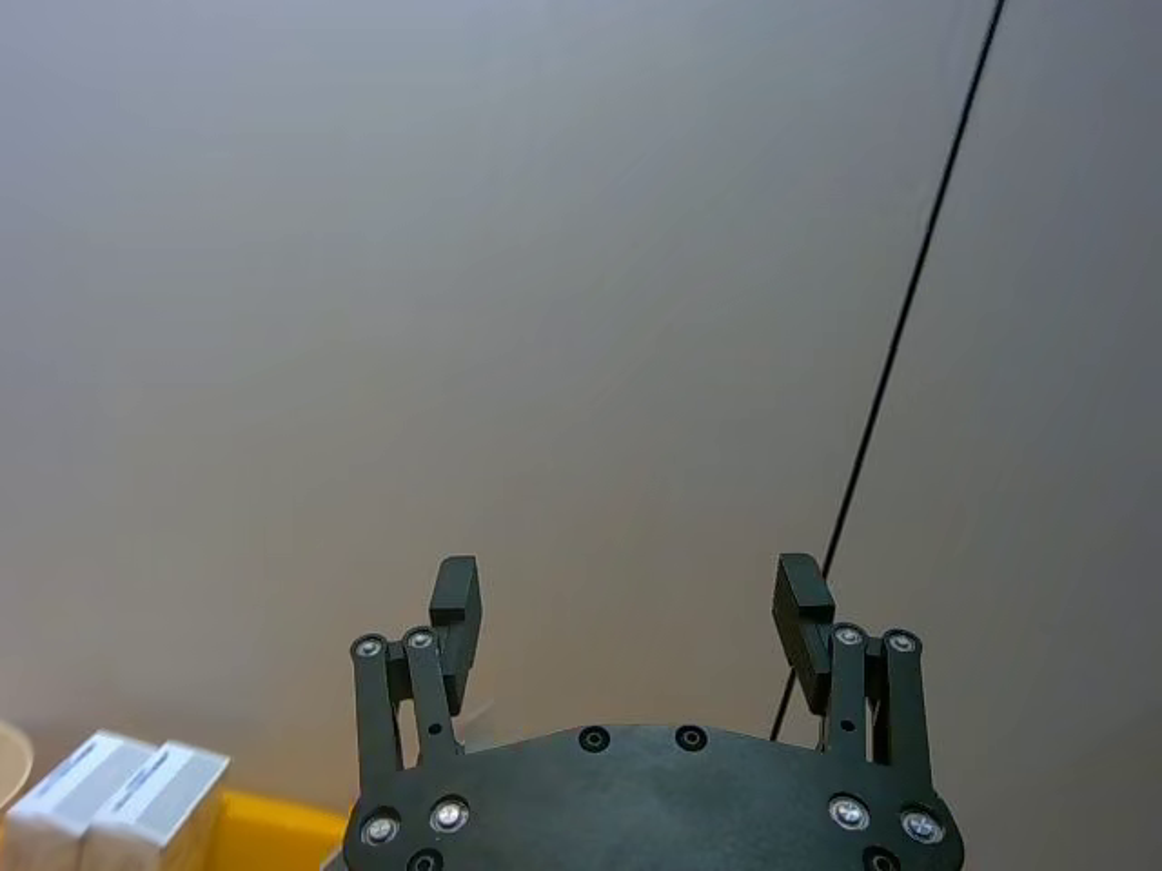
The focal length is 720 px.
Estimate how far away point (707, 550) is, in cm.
37.5
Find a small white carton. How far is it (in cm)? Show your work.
Location: (155, 826)
Endpoints: (108, 801), (210, 826)
Span in the image = sqrt((210 - 108)^2 + (826 - 801)^2) = 105 px
True span: about 5.1 cm
Distance from the camera = focal length * true span / span in the image = 720 * 5.1 / 105 = 35.0 cm
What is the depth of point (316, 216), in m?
0.344
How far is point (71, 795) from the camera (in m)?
0.324
